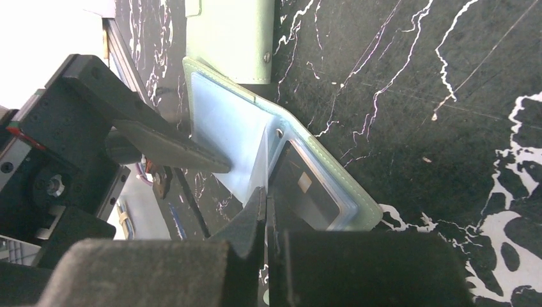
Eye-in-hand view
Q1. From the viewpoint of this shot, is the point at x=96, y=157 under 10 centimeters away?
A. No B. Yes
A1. A. No

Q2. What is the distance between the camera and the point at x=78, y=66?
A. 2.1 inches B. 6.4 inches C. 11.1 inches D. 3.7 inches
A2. B. 6.4 inches

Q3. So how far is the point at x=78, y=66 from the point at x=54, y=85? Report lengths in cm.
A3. 1.7 centimeters.

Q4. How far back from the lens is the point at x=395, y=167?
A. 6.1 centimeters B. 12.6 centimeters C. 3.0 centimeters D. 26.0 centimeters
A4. B. 12.6 centimeters

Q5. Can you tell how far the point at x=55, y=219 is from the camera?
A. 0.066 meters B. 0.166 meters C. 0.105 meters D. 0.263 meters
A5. B. 0.166 meters

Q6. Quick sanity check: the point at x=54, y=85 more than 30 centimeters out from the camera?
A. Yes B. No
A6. B. No

